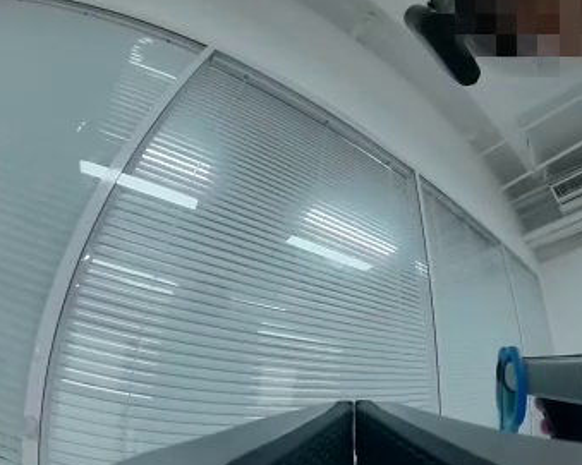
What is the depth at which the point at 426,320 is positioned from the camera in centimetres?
84.1

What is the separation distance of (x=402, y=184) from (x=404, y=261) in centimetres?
44.5

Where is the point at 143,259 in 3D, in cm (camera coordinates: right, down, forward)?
(-31.9, 5.0, 54.7)

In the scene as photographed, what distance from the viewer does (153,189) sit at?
2.061 feet

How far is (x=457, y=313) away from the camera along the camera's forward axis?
0.95 meters

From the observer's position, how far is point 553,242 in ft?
7.02

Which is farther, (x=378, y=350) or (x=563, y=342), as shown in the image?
(x=563, y=342)

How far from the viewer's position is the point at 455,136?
2.06 m

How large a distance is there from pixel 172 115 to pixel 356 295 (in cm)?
76.2

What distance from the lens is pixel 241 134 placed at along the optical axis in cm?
83.6

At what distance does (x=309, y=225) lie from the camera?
0.80 metres

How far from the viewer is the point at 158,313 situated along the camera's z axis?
0.51 meters

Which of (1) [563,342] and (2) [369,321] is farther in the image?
(1) [563,342]

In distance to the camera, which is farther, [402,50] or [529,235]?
[529,235]

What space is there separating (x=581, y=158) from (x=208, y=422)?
12.610 ft

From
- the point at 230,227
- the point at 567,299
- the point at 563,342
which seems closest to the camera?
the point at 230,227

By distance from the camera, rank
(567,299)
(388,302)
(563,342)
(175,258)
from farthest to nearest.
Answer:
1. (567,299)
2. (563,342)
3. (388,302)
4. (175,258)

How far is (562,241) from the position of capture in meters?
2.06

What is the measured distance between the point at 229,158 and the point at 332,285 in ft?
1.55

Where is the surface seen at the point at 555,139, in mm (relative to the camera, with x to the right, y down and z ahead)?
(2612, -1134, 1809)

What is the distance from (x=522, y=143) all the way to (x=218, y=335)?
9.922ft

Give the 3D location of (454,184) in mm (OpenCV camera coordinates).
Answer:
(1064, -363, 1524)

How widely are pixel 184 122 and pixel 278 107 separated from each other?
0.38 m
